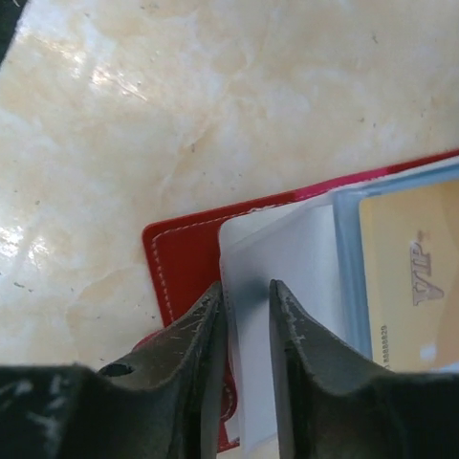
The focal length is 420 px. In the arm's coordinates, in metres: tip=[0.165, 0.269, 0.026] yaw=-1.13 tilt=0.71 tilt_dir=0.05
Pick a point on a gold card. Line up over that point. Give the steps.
Gold card: at (418, 219)
Spot straight below the gripper: (238, 278)
Error right in the picture ~ 0.080 m
Error up in the picture ~ 0.019 m
Picture right, in the arm's axes = (cos(yaw), sin(yaw)) = (cos(-1.13), sin(-1.13)) = (0.427, -0.904)
Picture up, in the arm's axes = (-sin(yaw), cos(yaw)) = (0.904, 0.427)
Move = error right * picture right + error up * picture up = 0.080 * (0.427, -0.904) + 0.019 * (0.904, 0.427) = (0.051, -0.064) m
Goal = tip + move = (0.165, 0.269) + (0.051, -0.064) = (0.216, 0.205) m
Length of the move = sqrt(0.051**2 + (-0.064)**2) = 0.082 m
Lined up already (within 0.02 m)? 0.082 >= 0.02, so no
